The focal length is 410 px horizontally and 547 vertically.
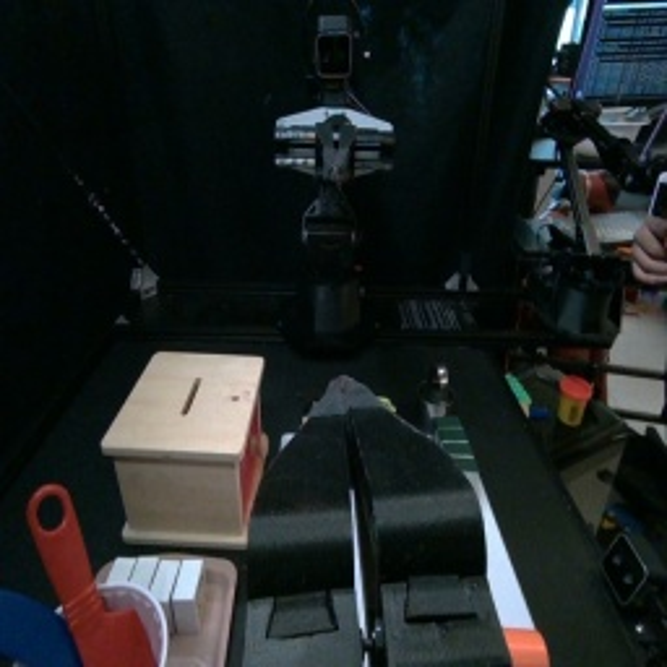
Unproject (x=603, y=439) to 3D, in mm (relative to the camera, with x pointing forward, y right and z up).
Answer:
(909, 605, -170)

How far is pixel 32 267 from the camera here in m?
0.603

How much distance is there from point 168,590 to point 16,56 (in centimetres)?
59.0

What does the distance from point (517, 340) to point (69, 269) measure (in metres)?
0.819

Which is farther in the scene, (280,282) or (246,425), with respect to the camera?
(280,282)

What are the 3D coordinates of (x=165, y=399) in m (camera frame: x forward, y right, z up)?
(0.463, -0.190, -0.053)

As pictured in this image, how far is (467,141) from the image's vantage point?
2.802ft

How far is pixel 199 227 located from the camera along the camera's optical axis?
35.54 inches

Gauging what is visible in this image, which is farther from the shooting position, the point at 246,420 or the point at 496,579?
the point at 246,420

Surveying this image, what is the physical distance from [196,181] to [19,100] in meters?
0.332

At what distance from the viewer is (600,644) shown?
0.389m

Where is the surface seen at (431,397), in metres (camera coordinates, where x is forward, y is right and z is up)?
(0.605, 0.144, -0.066)

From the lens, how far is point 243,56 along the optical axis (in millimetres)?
793

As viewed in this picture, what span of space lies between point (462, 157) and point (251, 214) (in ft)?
1.516

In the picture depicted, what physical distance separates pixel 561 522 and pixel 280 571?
1.732 ft

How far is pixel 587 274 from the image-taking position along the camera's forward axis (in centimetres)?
78.0

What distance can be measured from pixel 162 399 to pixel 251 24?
59.3 cm

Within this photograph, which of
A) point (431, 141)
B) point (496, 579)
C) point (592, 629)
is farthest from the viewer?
point (431, 141)

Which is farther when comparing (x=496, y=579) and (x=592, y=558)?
(x=592, y=558)

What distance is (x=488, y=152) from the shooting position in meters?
0.866

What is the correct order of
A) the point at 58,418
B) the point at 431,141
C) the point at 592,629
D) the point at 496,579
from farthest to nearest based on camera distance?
the point at 431,141 > the point at 58,418 > the point at 592,629 > the point at 496,579

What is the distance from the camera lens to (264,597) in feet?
0.230

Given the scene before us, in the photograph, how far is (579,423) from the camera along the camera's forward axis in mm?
915
